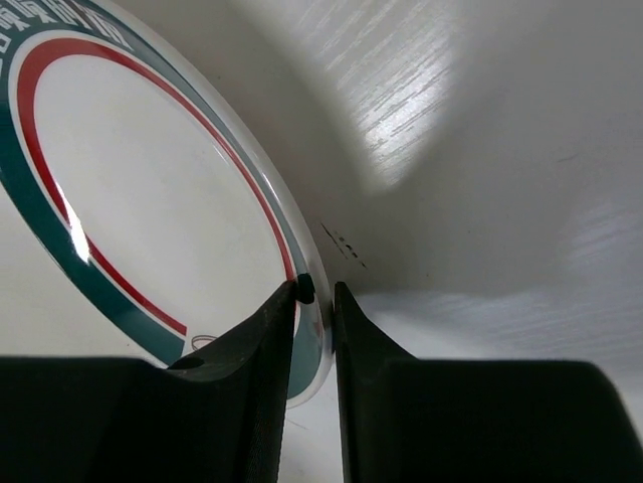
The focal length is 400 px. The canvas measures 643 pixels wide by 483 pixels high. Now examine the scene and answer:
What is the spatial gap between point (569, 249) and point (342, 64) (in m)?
0.07

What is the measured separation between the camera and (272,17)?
3.88 inches

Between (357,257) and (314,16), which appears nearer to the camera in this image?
(314,16)

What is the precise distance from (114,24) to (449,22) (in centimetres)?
9.8

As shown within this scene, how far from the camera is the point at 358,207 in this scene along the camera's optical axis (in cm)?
11.9

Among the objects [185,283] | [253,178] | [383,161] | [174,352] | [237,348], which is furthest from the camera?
[174,352]

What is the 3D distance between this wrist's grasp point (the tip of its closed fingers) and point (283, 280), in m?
0.01

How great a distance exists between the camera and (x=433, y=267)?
11.7 centimetres

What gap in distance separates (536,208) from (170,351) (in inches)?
8.14

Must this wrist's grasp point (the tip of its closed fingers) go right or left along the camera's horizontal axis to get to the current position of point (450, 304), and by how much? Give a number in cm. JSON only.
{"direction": "right", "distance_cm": 4.3}

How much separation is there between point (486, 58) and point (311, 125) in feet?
0.16

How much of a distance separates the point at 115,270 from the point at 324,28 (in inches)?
7.07

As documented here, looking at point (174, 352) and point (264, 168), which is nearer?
point (264, 168)

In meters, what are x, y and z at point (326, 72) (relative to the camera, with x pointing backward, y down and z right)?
(-0.100, -0.042, -0.001)

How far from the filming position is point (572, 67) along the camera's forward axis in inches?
2.92

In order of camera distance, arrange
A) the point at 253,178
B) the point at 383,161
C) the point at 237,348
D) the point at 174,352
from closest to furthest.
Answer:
the point at 237,348, the point at 383,161, the point at 253,178, the point at 174,352

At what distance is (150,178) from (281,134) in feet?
0.22

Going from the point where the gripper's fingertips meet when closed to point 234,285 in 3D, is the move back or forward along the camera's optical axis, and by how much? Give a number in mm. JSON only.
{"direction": "forward", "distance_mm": 23}

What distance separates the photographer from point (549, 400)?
3.2 cm

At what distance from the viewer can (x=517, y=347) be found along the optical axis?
11.8cm

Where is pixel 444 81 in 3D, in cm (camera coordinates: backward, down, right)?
(-8.7, -3.5, 2.5)

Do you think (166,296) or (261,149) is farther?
(166,296)

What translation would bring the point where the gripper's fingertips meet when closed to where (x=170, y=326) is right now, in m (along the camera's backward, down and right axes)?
(-0.070, 0.030, -0.084)

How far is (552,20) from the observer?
0.236 feet

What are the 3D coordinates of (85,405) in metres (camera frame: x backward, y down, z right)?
(-0.032, 0.013, -0.020)

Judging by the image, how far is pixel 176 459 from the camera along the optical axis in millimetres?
42

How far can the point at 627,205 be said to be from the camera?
0.08m
